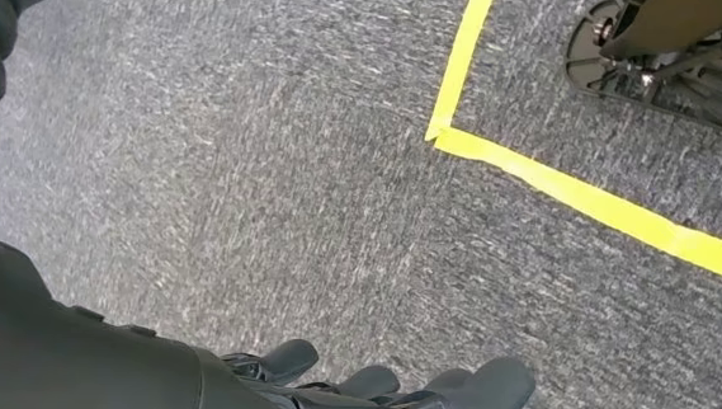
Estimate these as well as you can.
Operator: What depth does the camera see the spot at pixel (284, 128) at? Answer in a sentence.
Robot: The picture puts the spot at pixel (284, 128) at a depth of 64.9 centimetres.
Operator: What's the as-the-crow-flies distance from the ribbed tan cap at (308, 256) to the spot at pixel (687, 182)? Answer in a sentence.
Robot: I can't tell, because I don't see any ribbed tan cap.
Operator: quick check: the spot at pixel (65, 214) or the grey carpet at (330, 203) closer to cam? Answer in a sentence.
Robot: In this photo, of the spot at pixel (65, 214) and the grey carpet at (330, 203), the one closer to the camera is the grey carpet at (330, 203).
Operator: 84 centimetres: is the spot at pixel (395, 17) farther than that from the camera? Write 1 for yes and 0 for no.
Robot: 0
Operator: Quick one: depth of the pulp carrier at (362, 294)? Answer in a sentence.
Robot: I can't tell, because I don't see any pulp carrier.
